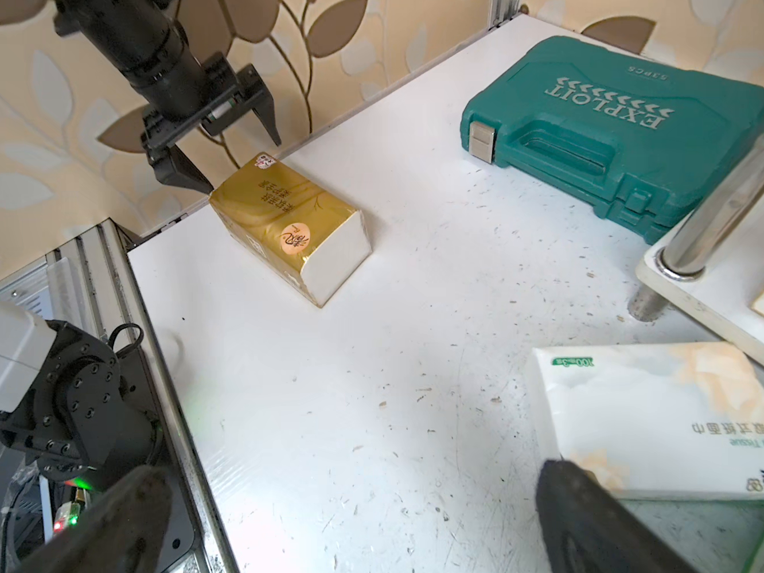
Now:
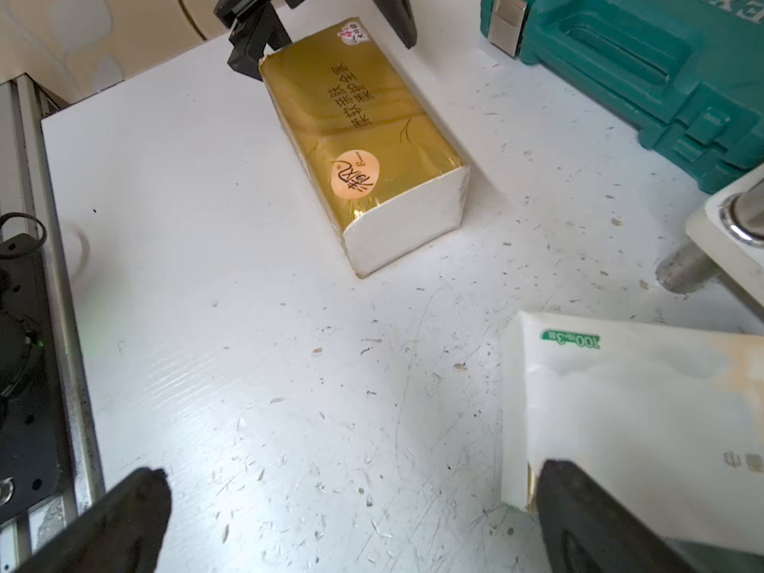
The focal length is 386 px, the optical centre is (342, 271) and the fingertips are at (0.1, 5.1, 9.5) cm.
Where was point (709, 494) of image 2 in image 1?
[688, 455]
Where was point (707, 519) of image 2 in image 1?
[692, 473]
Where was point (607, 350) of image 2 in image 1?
[599, 366]
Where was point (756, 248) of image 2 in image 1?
[683, 282]
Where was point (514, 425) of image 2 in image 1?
[545, 437]
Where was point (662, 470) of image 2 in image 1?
[654, 443]
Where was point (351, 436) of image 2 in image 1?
[421, 467]
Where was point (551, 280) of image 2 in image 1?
[552, 325]
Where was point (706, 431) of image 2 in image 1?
[677, 411]
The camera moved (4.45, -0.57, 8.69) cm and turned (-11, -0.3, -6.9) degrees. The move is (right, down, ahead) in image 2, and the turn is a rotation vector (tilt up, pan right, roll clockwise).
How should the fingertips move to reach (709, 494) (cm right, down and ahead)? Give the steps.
Match in image 1: (688, 455)
Lens distortion: small
With the camera's turn undone = (688, 455) rotated by (11, 0.3, 6.9) degrees = (646, 408)
Shift in y = 408 - 494 = -86 px
Pixels from centre = 408 - 271 = 137 px
Depth = (focal length * move down - pixels from centre * move ahead) / shift = (386 * (-0.57) - 137 * 8.69) / (-86) = (-220.02 - 1190.53) / (-86) = -1410.55 / (-86) = 16.4 cm
Right of the camera ~ 15.6 cm
Down from the camera ~ 8.9 cm
From the fingertips = (right, down, depth) - fingertips = (15.6, 8.9, 16.4) - (0.1, 5.1, 9.5) = (15.5, 3.8, 6.9) cm
Between the fingers? no
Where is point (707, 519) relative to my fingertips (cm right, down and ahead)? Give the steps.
Match in image 1: (692, 473)
Lens distortion: small
With the camera's turn undone = (692, 473) rotated by (11, 0.3, 6.9) degrees = (645, 423)
Shift in y = 423 - 519 = -96 px
Pixels from centre = 423 - 271 = 152 px
Depth = (focal length * move down - pixels from centre * move ahead) / shift = (386 * (-0.57) - 152 * 8.69) / (-96) = (-220.02 - 1320.88) / (-96) = -1540.9 / (-96) = 16.1 cm
Right of the camera ~ 15.3 cm
Down from the camera ~ 9.8 cm
From the fingertips = (right, down, depth) - fingertips = (15.3, 9.8, 16.1) - (0.1, 5.1, 9.5) = (15.2, 4.7, 6.6) cm
Between the fingers? no
